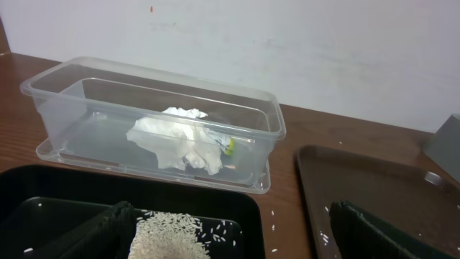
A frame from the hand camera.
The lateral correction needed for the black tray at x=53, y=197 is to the left.
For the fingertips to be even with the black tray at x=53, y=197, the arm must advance one hundred thirty-three millimetres.
